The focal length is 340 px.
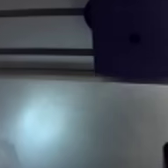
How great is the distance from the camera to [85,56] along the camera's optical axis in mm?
392

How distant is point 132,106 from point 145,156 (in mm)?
82

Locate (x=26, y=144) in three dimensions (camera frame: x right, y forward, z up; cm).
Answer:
(-8.3, 47.7, -8.5)

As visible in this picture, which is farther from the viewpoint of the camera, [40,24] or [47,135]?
[47,135]

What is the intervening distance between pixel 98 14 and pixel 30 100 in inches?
7.24

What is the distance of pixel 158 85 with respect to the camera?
37.7 cm

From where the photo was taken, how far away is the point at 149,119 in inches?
15.91

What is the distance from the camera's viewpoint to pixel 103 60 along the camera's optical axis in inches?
12.17

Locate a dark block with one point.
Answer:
[135,30]

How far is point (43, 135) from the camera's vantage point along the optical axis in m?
0.459

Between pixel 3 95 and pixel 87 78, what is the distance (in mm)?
121

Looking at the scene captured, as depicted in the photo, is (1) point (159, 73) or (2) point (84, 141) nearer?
(1) point (159, 73)

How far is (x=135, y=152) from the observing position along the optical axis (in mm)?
437

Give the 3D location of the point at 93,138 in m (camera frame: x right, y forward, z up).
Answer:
(0.012, 0.441, -0.072)

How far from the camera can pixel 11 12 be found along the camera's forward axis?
39.0 cm

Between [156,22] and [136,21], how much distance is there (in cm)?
1.7

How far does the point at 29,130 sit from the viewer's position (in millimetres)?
461

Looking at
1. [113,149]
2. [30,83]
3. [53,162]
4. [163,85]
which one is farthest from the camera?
[53,162]
